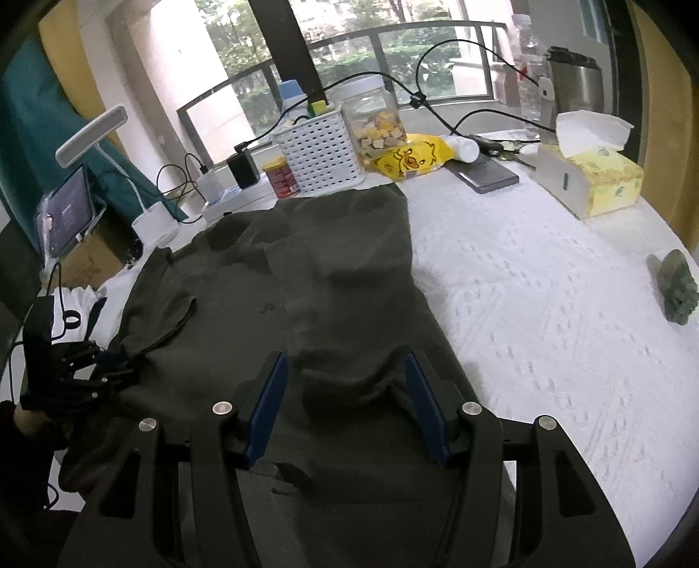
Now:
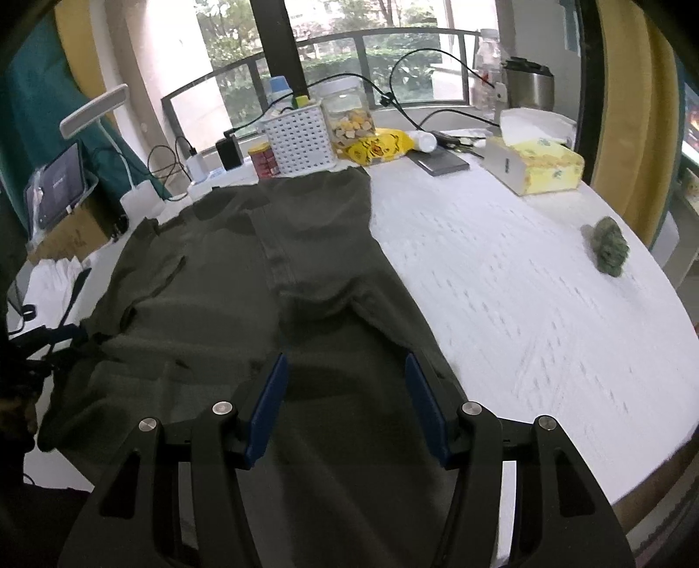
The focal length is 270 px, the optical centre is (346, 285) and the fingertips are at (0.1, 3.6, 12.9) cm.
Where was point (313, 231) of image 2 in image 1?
[341, 276]
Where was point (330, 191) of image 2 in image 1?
[359, 218]
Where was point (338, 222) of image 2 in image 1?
[372, 265]
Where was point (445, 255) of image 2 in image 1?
[505, 310]
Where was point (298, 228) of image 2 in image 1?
[323, 268]
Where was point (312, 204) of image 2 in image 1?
[339, 236]
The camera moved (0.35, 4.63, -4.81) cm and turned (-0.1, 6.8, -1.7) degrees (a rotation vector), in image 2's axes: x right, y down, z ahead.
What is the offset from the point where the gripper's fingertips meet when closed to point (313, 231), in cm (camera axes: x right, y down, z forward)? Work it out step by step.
Match in image 1: (341, 276)
Lens distortion: small
With the camera's turn undone = (341, 276) rotated by (0.1, -6.8, 1.7) degrees = (309, 275)
Parallax in y = 275 - 231 = 44 px
Pixels from centre = 275 - 285 = -10 px
Depth = (focal length * move down - pixels from centre * move ahead) / parallax = (270 * 4.63 - (-10) * (-4.81)) / 44 = (1250.1 - 48.1) / 44 = 1202 / 44 = 27.3 cm
Right of the camera: about -3.4 cm
Down from the camera: about -5.6 cm
From the fingertips = (right, down, depth) - fingertips = (-3.4, -5.6, 27.3) - (0.1, 3.6, 12.9) = (-3.5, -9.2, 14.4) cm
Between the fingers? no
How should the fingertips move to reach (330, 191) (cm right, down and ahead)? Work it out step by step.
Match in image 1: (359, 218)
Lens distortion: too large to triangulate
Estimated depth: about 31.8 cm
Right of the camera: about -2.0 cm
Down from the camera: about -11.5 cm
From the fingertips = (right, down, depth) - fingertips = (-2.0, -11.5, 31.8) - (0.1, 3.6, 12.9) = (-2.1, -15.1, 18.9) cm
Between the fingers? no
